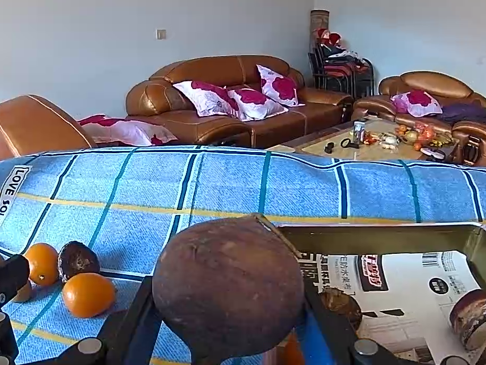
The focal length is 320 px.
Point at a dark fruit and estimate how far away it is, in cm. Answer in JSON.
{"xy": [77, 259], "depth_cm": 24.2}
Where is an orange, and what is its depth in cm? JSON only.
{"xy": [88, 294], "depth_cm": 20.6}
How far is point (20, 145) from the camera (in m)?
0.919
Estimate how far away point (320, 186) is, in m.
0.296
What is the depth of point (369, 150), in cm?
151.8
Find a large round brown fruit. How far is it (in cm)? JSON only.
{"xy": [228, 282], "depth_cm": 8.7}
